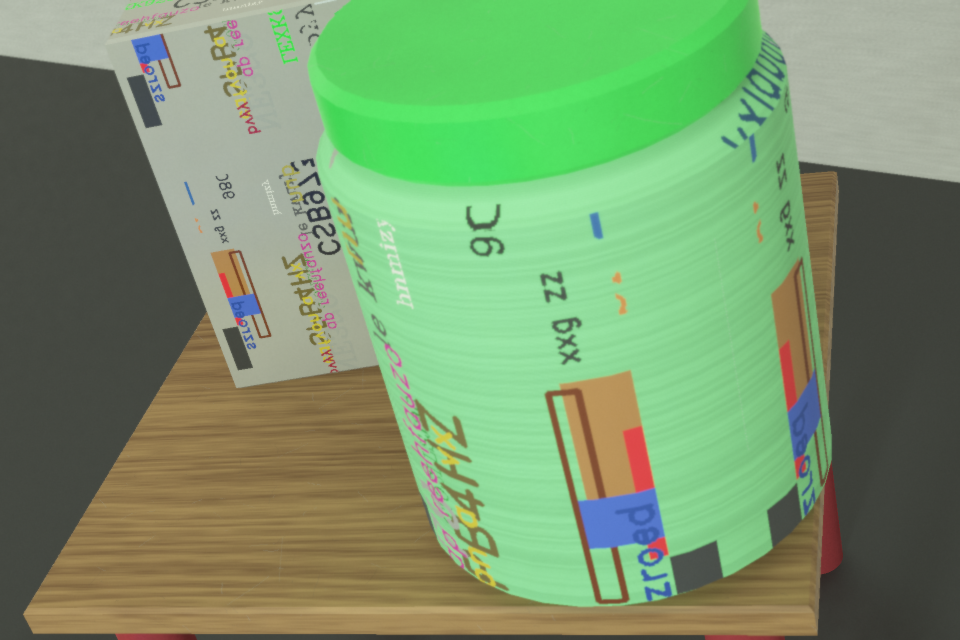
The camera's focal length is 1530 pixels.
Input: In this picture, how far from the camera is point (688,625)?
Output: 0.299 m
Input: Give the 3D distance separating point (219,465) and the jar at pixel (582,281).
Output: 0.147 m
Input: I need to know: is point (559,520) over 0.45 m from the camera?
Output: Nope
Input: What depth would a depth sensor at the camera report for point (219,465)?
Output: 0.369 m
